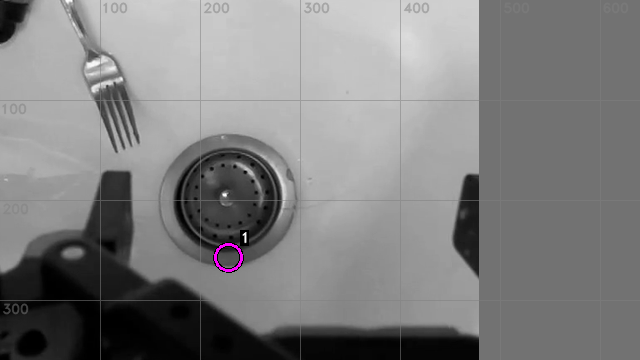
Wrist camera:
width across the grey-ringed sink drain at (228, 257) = 0.112 m
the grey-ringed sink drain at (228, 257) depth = 0.509 m
